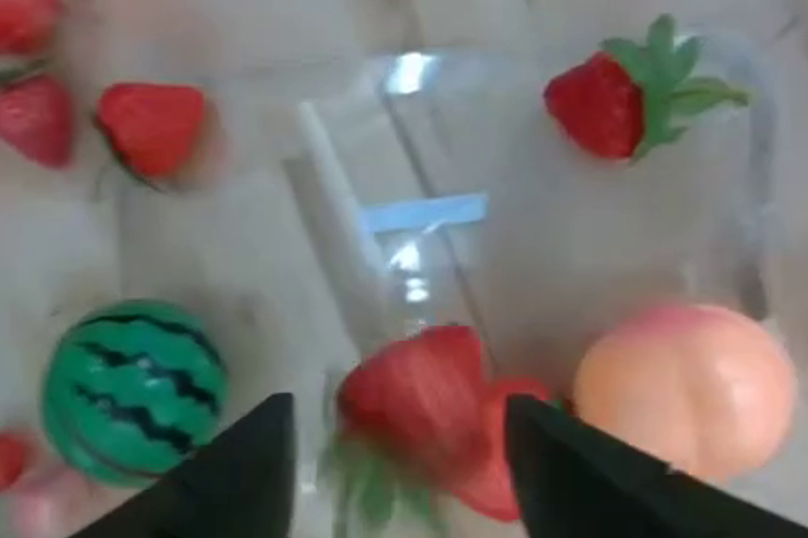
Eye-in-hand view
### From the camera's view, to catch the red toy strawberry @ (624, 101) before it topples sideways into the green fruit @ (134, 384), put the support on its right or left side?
left

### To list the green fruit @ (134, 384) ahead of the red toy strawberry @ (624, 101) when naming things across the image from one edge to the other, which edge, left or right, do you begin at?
left

